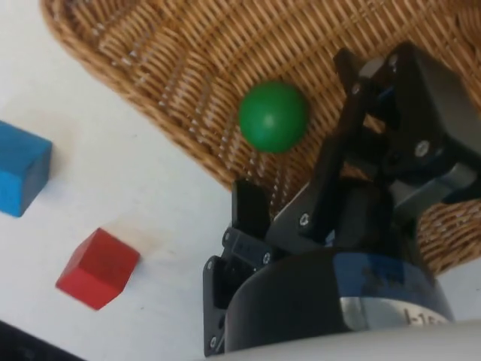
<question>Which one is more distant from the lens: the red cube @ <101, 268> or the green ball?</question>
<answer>red cube</answer>
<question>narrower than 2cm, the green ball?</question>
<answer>no</answer>
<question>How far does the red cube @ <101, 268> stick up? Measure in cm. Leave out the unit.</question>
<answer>5.1</answer>
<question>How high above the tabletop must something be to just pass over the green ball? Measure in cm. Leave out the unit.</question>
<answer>5.6</answer>
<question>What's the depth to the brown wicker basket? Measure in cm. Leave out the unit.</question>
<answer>28.4</answer>
